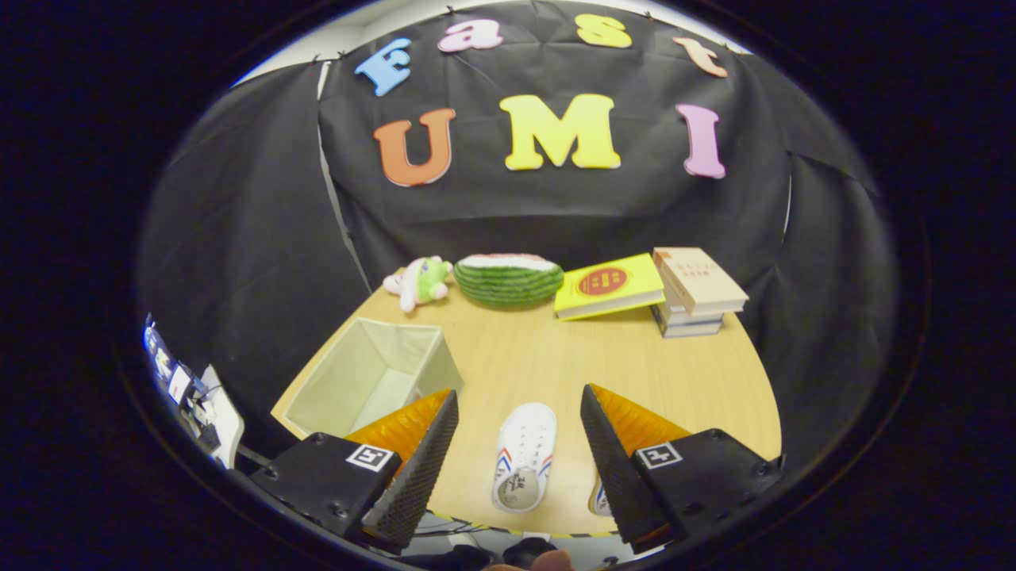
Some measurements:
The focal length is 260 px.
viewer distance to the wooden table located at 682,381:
16.7 inches
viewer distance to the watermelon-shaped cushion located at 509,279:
25.0 inches
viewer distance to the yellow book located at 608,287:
23.8 inches
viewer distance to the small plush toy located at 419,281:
28.1 inches
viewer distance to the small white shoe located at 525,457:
12.0 inches
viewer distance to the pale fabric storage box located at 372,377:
18.1 inches
